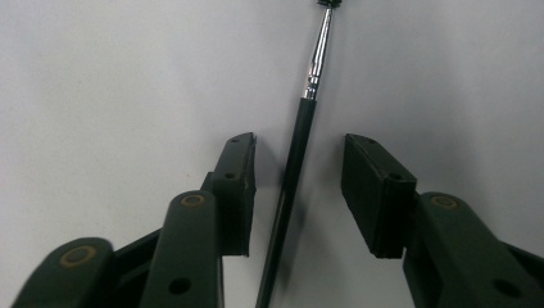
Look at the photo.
How much distance separates the camera from the brush at [320, 58]? Round it. Tell me briefly.

Around 0.10 m.

What depth does the camera see point [16, 126] at? Round it. Tell me briefly.

Close to 0.11 m.

Depth difference? point [107, 222] vs. point [250, 173]. Round it. Tell me briefly.

Estimated 0.03 m.

For this image, determine the depth of point [68, 49]. Round it. Tell me briefly.

Close to 0.10 m.

Estimate the distance between the camera and point [421, 159]. Round it. Tell me briefly.

0.11 m from the camera.

What is the distance between the brush at [320, 58] and point [126, 157], measured point to point? Round it. Tell me briefly.

About 0.08 m.

How far is point [103, 89] from me, looking through this camera? Round it. Tell me briefly.

Depth: 0.10 m.

